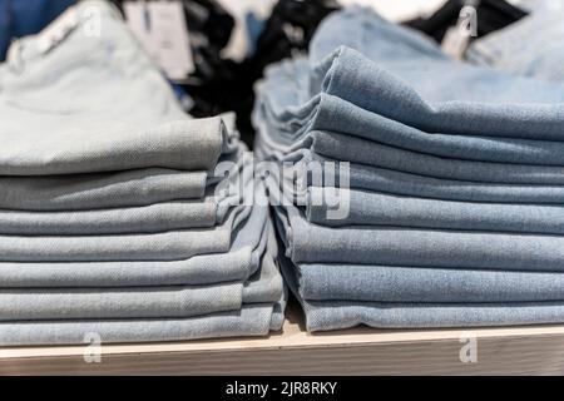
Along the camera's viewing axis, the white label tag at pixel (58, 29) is 63.2cm out.
